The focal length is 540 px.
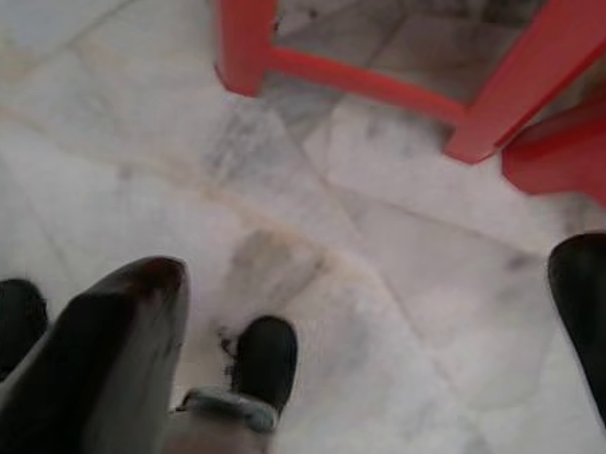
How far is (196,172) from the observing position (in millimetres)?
648

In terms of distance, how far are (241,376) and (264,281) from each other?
0.379ft

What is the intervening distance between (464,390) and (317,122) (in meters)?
0.364

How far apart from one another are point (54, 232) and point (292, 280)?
292 mm

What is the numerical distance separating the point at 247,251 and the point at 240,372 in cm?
14.3

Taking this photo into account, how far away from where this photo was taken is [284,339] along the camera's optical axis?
61.9 cm

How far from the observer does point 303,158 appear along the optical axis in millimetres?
650

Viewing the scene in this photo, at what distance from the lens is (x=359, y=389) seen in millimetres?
641

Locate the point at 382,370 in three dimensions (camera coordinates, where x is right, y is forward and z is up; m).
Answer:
(0.093, 0.643, -0.171)

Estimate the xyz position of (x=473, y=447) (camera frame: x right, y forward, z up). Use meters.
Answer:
(0.203, 0.644, -0.264)

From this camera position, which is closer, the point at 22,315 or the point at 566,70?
the point at 566,70

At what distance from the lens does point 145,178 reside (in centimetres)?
64.6

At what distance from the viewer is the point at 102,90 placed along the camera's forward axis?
649mm

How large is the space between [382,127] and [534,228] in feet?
0.710

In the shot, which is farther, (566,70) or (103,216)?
(103,216)

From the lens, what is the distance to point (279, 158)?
0.649m

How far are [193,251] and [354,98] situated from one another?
26.4 centimetres

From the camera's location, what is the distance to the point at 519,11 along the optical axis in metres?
0.659

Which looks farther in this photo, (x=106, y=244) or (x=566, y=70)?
(x=106, y=244)

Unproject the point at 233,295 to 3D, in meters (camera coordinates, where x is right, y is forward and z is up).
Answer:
(-0.084, 0.642, -0.082)

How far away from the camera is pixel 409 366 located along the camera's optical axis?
644 mm
